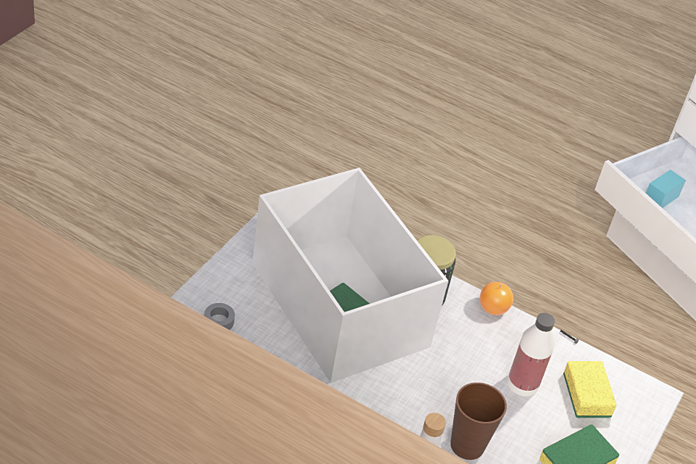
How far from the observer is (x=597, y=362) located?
6.918ft

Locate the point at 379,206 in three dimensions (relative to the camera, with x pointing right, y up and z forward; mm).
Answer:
(56, 44, 2147)

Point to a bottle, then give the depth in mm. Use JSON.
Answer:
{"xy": [532, 357], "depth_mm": 2009}

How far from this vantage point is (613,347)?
3.07m

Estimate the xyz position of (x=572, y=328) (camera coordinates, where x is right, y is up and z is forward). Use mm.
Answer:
(571, -244, 3101)

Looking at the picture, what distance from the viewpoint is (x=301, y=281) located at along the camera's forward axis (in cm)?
204.0

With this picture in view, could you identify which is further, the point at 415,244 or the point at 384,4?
the point at 384,4

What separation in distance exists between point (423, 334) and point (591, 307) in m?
1.19

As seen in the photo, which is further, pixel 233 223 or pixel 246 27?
pixel 246 27

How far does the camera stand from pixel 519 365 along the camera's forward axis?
6.688ft

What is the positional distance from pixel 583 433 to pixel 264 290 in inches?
23.94

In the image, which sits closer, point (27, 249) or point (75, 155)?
point (27, 249)

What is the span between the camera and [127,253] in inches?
121.71

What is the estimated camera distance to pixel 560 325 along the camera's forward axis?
10.181 feet

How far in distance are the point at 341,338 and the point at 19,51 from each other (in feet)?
6.70

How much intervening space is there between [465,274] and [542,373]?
3.775 feet

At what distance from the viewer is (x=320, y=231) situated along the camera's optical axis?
2.25 metres

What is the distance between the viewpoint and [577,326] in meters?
3.11
